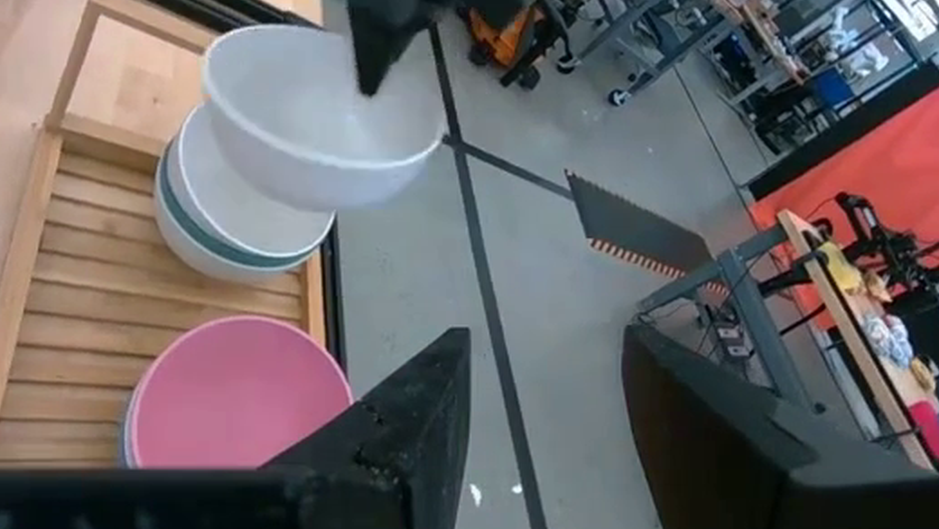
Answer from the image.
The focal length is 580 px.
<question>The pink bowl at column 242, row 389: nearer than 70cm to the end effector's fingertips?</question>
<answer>yep</answer>
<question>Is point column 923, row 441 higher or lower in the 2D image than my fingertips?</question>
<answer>lower</answer>
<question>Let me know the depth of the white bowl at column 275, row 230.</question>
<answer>48.6cm</answer>
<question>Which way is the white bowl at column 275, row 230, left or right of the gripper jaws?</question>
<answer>left</answer>
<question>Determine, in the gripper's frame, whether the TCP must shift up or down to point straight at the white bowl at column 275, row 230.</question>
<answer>down</answer>
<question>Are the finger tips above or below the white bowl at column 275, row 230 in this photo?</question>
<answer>below</answer>
